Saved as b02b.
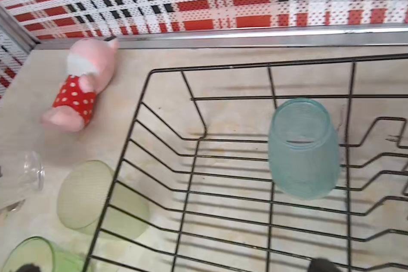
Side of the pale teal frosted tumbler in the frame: right.
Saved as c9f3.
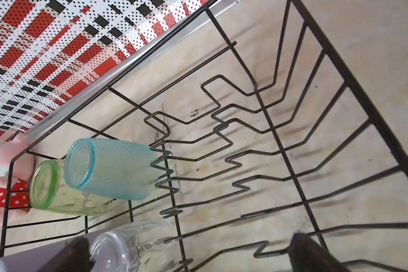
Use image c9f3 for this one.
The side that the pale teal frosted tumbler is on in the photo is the left.
